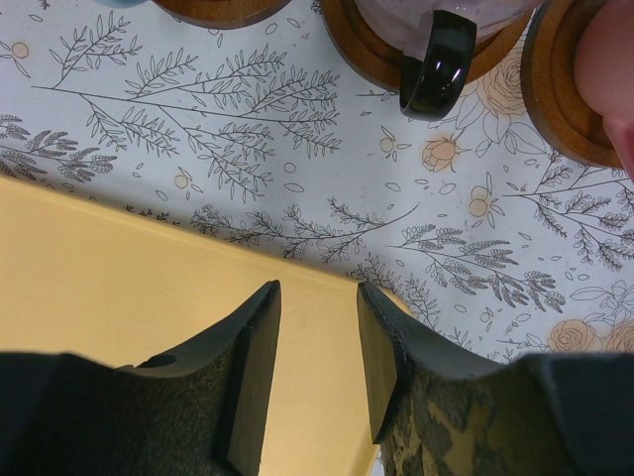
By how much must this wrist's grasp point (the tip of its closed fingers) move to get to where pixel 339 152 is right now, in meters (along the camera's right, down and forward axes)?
(0.011, -0.069, 0.067)

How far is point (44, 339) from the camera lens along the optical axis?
236 millimetres

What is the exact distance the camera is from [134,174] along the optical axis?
21.8 cm

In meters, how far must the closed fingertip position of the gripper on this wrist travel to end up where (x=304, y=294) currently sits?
0.083

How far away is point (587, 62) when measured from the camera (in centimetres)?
18.4

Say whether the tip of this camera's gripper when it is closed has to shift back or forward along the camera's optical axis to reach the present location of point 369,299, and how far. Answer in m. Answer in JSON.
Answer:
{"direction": "back", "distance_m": 0.027}

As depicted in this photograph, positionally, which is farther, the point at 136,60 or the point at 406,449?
the point at 136,60

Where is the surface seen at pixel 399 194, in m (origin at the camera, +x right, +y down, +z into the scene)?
(0.045, -0.027, 0.220)

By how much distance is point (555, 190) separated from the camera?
220mm

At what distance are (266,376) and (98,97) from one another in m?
0.185

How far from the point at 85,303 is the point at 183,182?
0.317ft

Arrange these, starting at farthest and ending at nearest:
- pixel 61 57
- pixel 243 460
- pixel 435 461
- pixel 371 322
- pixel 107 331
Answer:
pixel 107 331 → pixel 61 57 → pixel 371 322 → pixel 243 460 → pixel 435 461

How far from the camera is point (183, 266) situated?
0.746 ft

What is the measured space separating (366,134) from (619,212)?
154mm

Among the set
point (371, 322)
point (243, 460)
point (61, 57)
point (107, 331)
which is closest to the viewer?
point (243, 460)

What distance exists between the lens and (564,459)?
3.0 cm

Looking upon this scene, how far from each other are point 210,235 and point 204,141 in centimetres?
5.3

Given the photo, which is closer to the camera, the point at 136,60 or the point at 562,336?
the point at 136,60

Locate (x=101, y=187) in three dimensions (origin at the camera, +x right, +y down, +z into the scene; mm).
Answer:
(-125, -31, 220)

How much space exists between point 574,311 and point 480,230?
8.0 centimetres

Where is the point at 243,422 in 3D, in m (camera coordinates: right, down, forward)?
(-0.016, 0.038, 0.082)

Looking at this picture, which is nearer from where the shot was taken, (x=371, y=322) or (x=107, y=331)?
(x=371, y=322)

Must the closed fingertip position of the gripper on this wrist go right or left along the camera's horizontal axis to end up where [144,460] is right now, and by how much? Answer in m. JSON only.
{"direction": "left", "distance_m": 0.020}

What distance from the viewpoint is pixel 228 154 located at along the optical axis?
0.216 metres

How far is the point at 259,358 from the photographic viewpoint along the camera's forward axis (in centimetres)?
10.1

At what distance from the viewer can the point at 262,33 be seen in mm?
203

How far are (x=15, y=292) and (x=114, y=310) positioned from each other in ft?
0.197
